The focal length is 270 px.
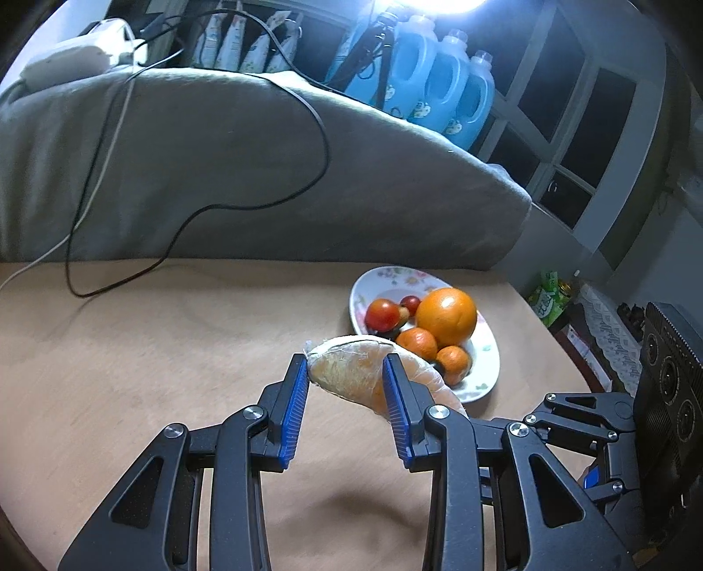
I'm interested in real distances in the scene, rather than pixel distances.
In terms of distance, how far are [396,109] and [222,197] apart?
42.1 centimetres

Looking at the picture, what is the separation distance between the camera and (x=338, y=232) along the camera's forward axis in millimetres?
307

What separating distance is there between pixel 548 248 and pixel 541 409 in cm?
65.1

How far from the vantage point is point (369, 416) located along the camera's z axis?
0.646 ft

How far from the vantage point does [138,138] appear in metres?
0.15

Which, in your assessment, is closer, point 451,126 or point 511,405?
point 511,405

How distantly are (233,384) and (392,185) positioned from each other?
25.4 cm

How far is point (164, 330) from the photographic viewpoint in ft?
0.60

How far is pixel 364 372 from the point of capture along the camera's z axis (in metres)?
0.12

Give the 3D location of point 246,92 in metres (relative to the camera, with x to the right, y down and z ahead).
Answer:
(-0.080, -0.160, 0.163)

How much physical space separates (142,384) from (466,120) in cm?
73.2

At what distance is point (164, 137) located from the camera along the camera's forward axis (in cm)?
15.9

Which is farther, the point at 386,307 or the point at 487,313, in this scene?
the point at 487,313

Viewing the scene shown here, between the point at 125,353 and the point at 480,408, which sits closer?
the point at 125,353

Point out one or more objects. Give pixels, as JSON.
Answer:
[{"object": "black cable", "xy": [307, 188]}]

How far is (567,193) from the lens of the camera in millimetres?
1308

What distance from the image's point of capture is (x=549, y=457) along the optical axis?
48 mm

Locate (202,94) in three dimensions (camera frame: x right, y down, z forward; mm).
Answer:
(-114, -156, 148)
